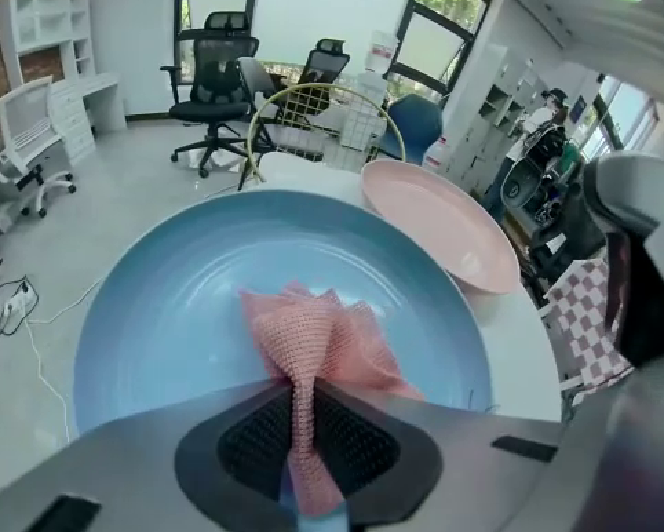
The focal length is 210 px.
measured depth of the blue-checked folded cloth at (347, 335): no blue-checked folded cloth in this image
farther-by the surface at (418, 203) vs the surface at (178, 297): 22 cm
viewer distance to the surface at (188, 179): 119 cm
